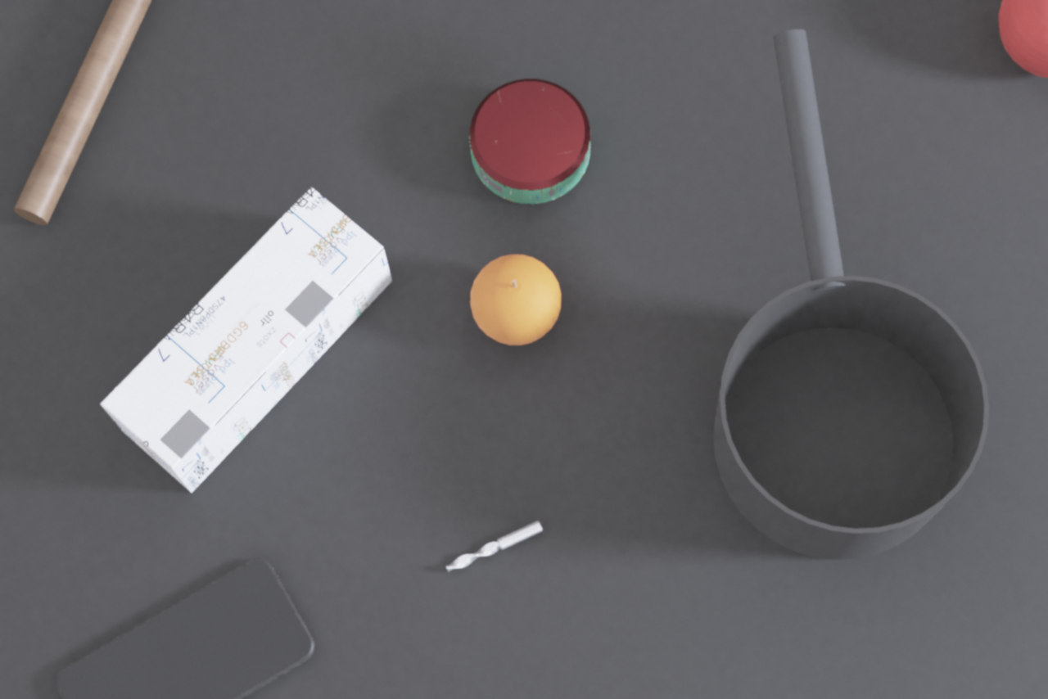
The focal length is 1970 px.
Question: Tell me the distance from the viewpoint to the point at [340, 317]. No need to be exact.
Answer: About 1.3 meters

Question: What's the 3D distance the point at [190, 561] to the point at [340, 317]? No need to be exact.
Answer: About 0.2 meters

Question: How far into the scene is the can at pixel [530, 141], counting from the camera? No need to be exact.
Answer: About 1.4 meters

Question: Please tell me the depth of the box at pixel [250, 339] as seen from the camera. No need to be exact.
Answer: About 1.3 meters

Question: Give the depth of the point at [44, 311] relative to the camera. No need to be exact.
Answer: About 1.4 meters

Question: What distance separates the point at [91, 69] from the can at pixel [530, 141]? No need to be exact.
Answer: About 0.3 meters

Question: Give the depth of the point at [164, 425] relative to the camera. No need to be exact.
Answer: About 1.3 meters

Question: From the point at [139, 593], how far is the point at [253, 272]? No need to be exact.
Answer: About 0.2 meters

